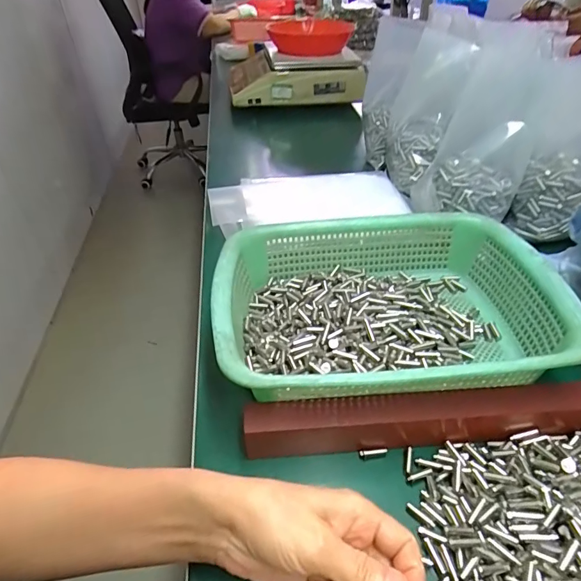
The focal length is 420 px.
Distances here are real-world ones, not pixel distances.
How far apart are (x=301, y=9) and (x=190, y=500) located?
2599mm

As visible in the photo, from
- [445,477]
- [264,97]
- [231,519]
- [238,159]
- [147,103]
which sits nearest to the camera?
[231,519]

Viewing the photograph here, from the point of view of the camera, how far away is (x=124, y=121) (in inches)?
88.78

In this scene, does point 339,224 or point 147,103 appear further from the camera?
point 147,103

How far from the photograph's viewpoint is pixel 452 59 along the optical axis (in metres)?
0.607

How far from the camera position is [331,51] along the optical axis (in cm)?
98.1

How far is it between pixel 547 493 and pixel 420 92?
1.817 feet

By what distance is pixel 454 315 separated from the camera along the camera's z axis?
419 mm

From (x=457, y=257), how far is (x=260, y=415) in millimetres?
295

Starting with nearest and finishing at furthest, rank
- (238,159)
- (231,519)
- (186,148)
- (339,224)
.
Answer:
(231,519), (339,224), (238,159), (186,148)

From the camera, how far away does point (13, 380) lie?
159.7 cm

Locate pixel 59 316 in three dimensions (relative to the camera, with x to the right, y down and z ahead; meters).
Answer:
(-0.881, 0.099, 1.584)

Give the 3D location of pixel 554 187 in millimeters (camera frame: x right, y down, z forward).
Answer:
(323, -127, 509)

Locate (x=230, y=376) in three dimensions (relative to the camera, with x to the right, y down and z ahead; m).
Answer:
(-0.042, 0.061, 0.292)

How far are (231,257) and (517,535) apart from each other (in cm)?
30.9

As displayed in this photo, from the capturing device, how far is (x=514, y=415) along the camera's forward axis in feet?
1.089

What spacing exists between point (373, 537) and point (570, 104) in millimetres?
525

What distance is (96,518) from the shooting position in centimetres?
25.4

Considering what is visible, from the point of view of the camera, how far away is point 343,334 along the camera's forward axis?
1.238 ft

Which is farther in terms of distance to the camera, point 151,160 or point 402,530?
point 151,160

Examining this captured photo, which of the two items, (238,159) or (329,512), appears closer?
(329,512)

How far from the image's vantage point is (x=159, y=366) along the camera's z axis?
1525 millimetres

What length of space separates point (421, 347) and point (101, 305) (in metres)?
1.512
